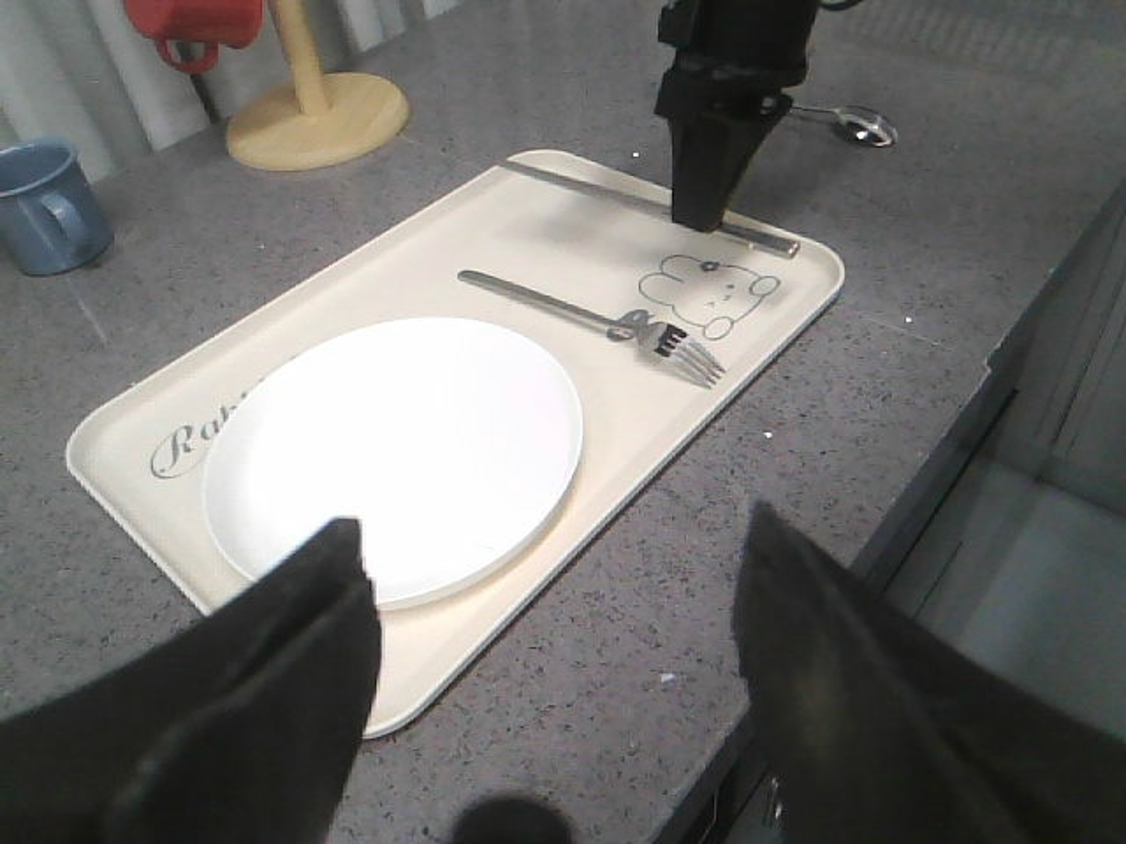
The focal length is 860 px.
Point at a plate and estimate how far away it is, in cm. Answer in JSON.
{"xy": [431, 429], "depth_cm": 44.6}
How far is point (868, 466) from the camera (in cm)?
40.5
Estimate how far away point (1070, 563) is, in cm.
127.9
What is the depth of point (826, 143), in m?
0.618
